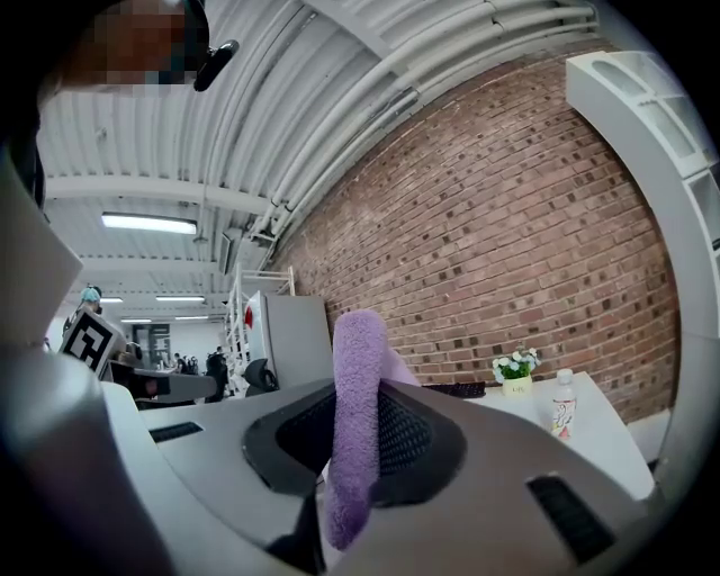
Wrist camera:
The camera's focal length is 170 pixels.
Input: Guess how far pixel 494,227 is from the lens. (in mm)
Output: Pixel 494,227 sits about 646 millimeters away.
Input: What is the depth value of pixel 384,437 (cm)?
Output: Around 7.9 centimeters.
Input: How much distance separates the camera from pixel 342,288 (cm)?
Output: Roughly 136.8 centimeters.
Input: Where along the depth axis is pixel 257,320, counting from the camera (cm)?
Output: 105.5 centimeters from the camera.
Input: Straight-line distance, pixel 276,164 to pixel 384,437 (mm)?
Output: Just about 2151 millimeters.
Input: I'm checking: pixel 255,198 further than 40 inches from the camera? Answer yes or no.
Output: yes
